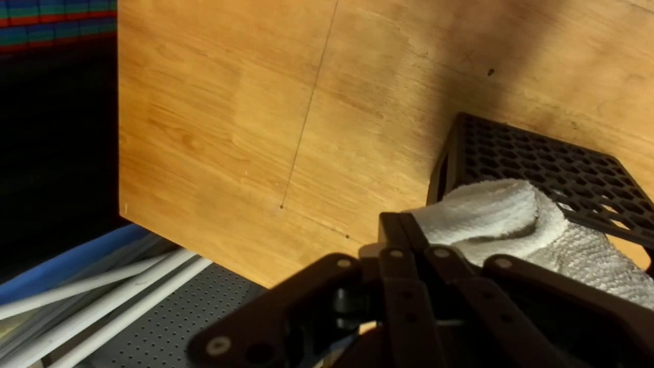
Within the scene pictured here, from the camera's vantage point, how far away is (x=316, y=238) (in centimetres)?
46.6

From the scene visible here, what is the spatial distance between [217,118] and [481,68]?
0.28m

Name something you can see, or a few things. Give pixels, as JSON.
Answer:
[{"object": "cloth", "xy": [490, 215]}]

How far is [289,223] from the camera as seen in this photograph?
46.7 centimetres

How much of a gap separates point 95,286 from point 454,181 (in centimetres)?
109.8

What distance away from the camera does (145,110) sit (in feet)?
1.47

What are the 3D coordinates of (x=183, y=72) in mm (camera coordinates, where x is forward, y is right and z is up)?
(407, -158, 123)

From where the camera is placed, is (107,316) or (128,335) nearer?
(107,316)

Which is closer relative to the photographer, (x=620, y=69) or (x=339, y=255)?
(x=339, y=255)

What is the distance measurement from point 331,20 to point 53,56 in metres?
0.53

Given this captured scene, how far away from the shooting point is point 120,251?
118.6cm

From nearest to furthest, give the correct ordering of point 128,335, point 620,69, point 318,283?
point 318,283
point 620,69
point 128,335

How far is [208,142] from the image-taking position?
444 millimetres

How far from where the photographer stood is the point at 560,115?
1.038ft

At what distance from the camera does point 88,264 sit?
1121mm

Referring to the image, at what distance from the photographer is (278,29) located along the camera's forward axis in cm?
35.3

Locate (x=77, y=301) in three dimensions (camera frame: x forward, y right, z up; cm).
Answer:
(105.3, -70.4, -32.3)

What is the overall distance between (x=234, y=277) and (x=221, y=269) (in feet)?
0.16
